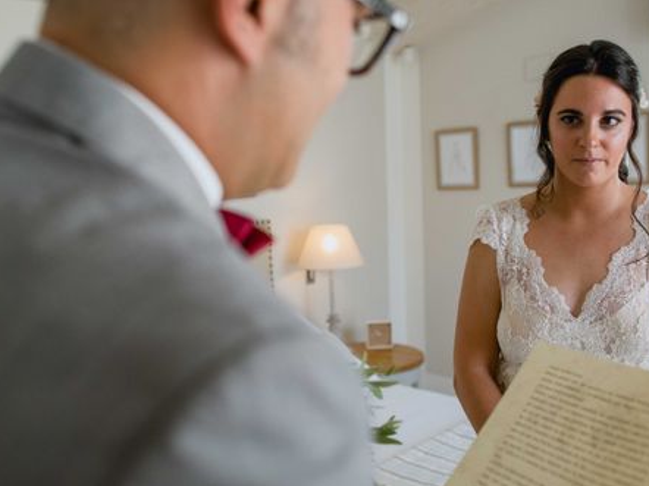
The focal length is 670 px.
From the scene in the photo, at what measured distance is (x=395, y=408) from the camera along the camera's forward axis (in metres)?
2.76

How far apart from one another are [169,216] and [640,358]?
1.35 meters

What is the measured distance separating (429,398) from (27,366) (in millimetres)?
2720

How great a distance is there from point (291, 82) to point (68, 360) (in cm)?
28

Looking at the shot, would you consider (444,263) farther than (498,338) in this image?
Yes

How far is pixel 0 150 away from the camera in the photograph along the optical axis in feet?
1.33

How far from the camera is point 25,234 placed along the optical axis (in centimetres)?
35

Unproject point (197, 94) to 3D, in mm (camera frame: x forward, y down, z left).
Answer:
(465, -104, 89)

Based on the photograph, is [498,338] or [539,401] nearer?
[539,401]

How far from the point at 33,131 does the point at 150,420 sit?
0.23 meters

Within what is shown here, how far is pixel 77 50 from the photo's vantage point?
47cm

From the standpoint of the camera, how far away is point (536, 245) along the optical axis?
1.62 meters

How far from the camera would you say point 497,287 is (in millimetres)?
1615

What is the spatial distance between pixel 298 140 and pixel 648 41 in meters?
3.59

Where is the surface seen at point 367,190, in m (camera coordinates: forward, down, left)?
(4.56, -0.36, -0.30)

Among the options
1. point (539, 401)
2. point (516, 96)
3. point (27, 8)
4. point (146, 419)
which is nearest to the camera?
point (146, 419)

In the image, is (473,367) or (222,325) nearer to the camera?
(222,325)

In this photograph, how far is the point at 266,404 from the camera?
1.03 feet

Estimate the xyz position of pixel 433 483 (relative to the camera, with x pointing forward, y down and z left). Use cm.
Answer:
(202, 72, -33)

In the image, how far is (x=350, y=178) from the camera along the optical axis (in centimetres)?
460

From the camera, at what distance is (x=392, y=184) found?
4515 mm

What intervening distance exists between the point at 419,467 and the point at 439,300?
2.55 metres

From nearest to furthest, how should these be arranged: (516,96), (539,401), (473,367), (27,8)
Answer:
(539,401) < (473,367) < (27,8) < (516,96)
